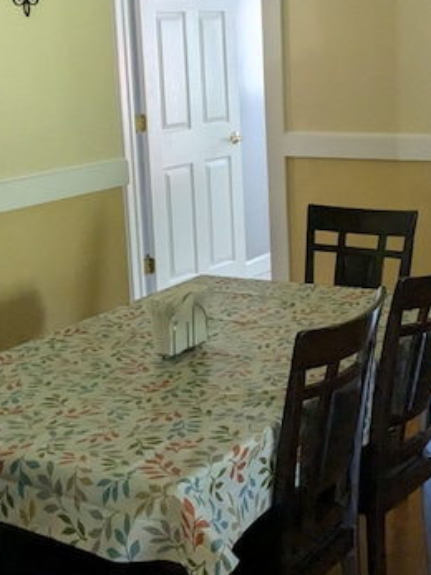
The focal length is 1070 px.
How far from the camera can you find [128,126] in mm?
4978

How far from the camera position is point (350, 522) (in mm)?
2381

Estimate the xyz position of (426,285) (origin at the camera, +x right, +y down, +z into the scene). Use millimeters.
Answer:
(472, -4, 2385)

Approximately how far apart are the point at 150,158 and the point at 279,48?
0.87m

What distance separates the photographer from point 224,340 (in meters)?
2.62

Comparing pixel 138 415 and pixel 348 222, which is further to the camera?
pixel 348 222

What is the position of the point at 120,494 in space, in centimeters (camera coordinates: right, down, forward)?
(-16, 36, 187)

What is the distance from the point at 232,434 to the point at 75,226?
188cm

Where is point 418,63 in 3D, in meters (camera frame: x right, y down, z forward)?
(0.80, -0.89, 4.20)

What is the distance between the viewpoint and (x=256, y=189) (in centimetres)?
619

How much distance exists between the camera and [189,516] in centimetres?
183

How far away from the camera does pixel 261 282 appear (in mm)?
3208

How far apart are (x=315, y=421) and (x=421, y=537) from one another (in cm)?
119

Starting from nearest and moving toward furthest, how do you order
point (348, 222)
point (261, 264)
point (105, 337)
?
point (105, 337) < point (348, 222) < point (261, 264)

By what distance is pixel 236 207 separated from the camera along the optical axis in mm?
5702

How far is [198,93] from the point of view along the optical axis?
5.31 m

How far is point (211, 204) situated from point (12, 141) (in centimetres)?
211

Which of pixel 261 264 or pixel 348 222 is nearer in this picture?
pixel 348 222

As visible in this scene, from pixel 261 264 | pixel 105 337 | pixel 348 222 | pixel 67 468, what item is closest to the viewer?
pixel 67 468

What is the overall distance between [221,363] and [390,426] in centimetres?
42

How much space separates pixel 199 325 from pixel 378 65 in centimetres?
213

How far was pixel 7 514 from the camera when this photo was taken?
202 centimetres

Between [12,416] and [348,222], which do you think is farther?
[348,222]
